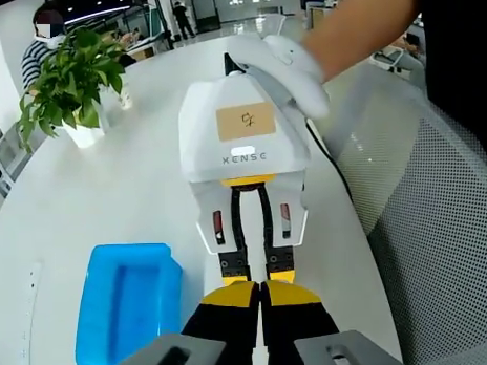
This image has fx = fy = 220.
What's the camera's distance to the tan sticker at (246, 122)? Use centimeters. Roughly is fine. It's roughly 9 cm from the lens.
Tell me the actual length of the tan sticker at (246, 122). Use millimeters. close to 24 mm
